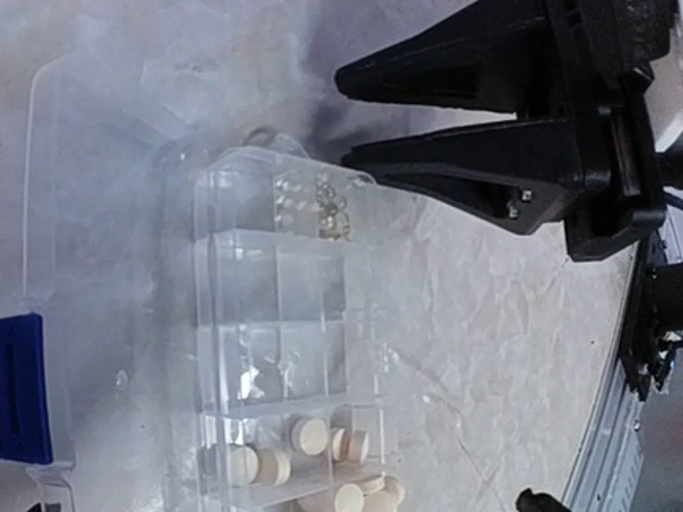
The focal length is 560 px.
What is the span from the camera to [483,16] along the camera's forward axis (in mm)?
174

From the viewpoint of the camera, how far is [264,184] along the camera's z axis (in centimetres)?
18.4

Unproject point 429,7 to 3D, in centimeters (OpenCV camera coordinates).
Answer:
(5.0, -13.6, 28.4)

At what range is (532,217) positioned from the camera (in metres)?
0.191

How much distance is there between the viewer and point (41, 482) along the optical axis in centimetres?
11.4

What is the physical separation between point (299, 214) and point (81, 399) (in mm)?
97

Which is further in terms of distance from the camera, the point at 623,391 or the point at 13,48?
the point at 623,391

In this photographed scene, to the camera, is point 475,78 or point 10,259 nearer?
point 10,259

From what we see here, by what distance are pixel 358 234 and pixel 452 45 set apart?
0.258 feet

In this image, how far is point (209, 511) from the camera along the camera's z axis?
0.149 metres

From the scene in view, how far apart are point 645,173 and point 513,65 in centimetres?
6.3

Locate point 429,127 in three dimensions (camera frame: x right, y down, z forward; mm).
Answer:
(42, -61, 260)

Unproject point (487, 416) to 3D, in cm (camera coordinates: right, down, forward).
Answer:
(7.2, 7.7, 25.9)

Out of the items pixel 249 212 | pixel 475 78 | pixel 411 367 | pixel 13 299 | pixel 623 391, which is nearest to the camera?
pixel 13 299

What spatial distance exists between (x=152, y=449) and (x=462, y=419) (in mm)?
149

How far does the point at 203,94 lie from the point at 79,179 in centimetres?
5.3

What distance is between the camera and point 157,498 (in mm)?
139

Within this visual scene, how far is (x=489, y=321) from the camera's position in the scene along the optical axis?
0.271 m

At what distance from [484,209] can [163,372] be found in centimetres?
12.8

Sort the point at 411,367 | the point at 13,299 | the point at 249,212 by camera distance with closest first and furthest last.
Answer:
the point at 13,299
the point at 249,212
the point at 411,367

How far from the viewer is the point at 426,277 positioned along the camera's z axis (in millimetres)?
238

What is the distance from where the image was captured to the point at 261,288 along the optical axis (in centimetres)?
17.6
